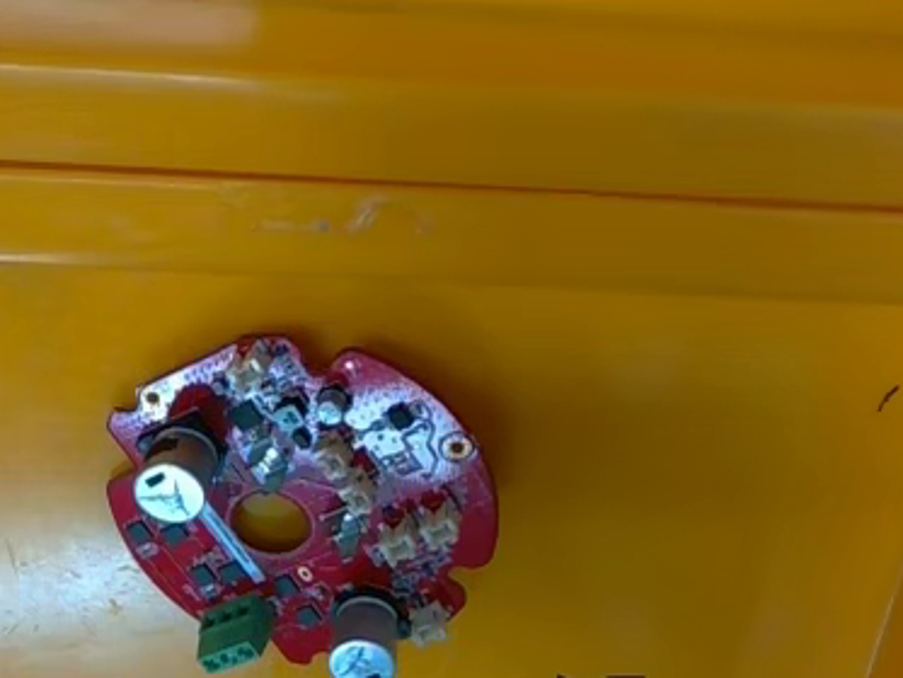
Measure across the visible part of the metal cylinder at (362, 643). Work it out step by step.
True span ≈ 1.4 cm
Edges: (336, 641), (396, 646)
Span in the image = √((396 − 336)² + (646 − 641)²) = 60 px
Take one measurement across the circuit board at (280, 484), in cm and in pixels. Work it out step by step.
True span ≈ 8.5 cm
Edges: (136, 407), (451, 577)
Span in the image = √((451 − 136)² + (577 − 407)²) = 358 px
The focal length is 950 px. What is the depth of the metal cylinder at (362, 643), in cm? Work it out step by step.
Depth = focal length × true span ÷ span in the image = 950 × 1.4 ÷ 60 = 22.2 cm
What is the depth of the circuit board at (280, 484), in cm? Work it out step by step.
Depth = focal length × true span ÷ span in the image = 950 × 8.5 ÷ 358 = 22.6 cm
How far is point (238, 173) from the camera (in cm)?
13.9
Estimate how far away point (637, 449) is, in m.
0.231
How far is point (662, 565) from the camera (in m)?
0.244
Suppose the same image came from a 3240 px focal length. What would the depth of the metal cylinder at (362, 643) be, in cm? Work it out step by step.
Depth = focal length × true span ÷ span in the image = 3240 × 1.4 ÷ 60 = 75.6 cm
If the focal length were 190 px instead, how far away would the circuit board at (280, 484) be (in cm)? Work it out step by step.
Depth = focal length × true span ÷ span in the image = 190 × 8.5 ÷ 358 = 4.5 cm
